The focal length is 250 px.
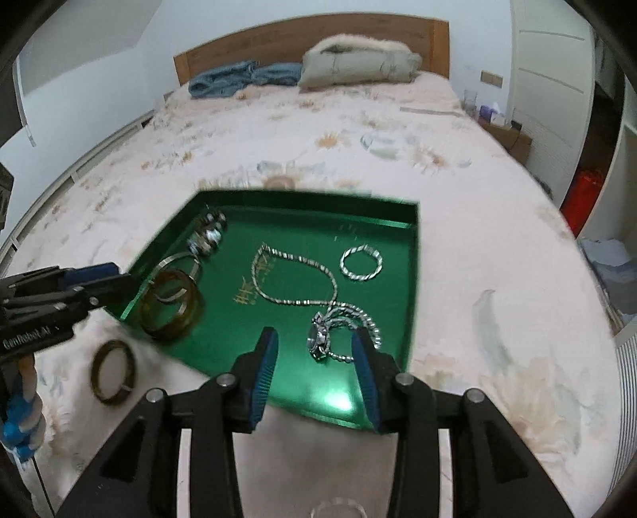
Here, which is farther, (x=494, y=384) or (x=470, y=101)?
(x=470, y=101)

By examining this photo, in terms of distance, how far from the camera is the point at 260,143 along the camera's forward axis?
0.49 metres

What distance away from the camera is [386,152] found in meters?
0.40

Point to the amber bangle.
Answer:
[171,307]

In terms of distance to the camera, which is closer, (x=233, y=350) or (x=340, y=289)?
(x=233, y=350)

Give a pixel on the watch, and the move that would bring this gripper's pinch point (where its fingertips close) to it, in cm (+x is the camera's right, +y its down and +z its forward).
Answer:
(321, 337), offset (0.3, 1.2, 4.0)

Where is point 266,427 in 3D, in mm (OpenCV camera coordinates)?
(-34, 112, 144)

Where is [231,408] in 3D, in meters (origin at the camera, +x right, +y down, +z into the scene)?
(-0.027, 0.046, 0.067)

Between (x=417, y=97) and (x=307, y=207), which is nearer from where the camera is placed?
(x=307, y=207)

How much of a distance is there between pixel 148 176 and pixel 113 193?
0.14 m

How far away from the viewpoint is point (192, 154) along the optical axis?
20.62 inches

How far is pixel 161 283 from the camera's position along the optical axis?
0.786 ft

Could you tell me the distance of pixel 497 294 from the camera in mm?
182

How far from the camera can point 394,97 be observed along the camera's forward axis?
74.1cm

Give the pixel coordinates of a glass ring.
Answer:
(339, 510)

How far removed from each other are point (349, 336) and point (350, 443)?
0.08m

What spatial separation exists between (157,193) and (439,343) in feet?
1.71

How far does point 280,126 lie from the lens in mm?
565

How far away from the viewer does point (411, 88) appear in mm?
757

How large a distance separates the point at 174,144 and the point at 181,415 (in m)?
0.86
